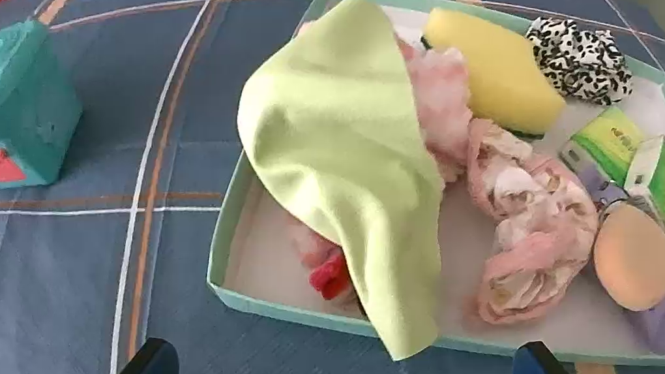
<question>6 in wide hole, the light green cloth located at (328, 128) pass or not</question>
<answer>yes</answer>
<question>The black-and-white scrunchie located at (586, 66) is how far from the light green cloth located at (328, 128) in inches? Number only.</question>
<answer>7.9</answer>
